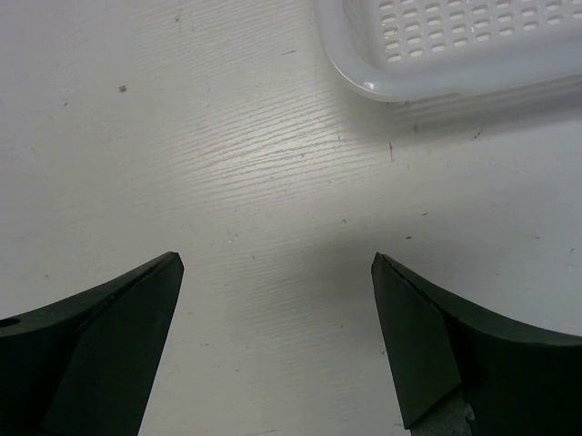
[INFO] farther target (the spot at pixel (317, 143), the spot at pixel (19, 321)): The spot at pixel (317, 143).
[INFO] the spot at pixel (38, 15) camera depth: 30cm.
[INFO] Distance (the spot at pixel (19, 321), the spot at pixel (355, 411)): 29cm.
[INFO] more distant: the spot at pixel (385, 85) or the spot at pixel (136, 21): The spot at pixel (136, 21).
